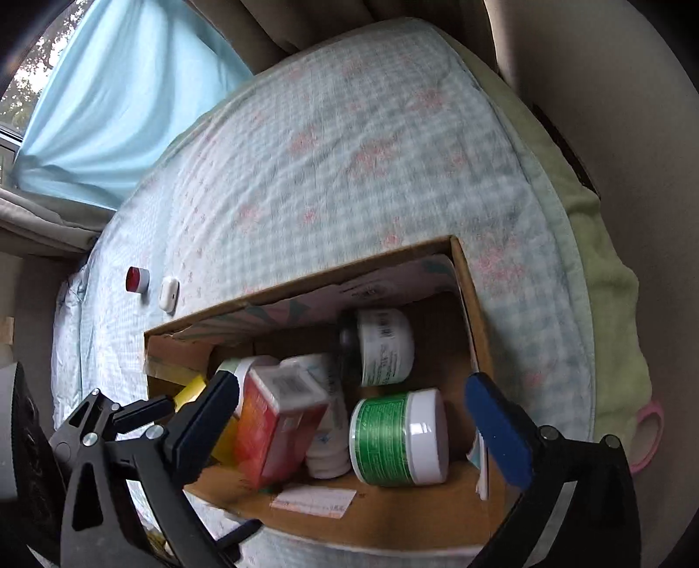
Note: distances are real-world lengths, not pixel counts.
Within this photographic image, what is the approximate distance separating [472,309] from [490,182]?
0.523 feet

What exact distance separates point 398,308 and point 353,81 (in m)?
0.325

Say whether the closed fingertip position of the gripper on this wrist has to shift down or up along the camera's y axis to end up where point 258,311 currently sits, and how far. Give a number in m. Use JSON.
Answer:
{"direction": "up", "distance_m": 0.027}

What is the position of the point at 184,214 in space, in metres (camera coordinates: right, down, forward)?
(-0.300, -0.151, 0.402)

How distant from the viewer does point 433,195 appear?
222 mm

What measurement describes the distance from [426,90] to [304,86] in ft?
0.686

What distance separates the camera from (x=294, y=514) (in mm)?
146

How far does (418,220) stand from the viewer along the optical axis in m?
0.224

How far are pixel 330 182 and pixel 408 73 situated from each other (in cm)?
19.9

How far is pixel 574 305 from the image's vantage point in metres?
0.155

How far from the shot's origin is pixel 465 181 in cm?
21.1

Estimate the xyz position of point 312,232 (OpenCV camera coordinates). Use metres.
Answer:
(-0.040, -0.068, 0.272)

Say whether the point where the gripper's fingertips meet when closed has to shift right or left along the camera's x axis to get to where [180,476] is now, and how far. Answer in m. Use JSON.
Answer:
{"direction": "left", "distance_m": 0.051}

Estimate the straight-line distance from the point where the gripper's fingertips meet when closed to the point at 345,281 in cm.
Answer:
4.9

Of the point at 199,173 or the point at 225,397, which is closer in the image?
the point at 225,397

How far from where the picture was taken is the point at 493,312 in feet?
0.614

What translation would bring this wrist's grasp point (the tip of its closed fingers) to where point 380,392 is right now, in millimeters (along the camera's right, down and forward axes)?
(24, 41, 83)

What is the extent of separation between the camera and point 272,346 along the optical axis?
0.870 ft

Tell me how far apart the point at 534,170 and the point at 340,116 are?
0.780 ft

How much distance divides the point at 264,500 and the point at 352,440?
10.7cm

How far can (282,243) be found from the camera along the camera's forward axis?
0.939ft

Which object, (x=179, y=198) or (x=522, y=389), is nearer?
(x=522, y=389)

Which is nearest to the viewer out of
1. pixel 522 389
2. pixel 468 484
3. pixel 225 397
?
pixel 225 397

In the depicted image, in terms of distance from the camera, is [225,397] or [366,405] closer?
[225,397]

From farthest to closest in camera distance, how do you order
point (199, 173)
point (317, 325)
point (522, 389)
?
point (199, 173), point (317, 325), point (522, 389)

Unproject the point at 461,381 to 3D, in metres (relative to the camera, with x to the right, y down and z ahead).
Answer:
(0.085, 0.064, 0.185)

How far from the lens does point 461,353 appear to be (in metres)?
0.188
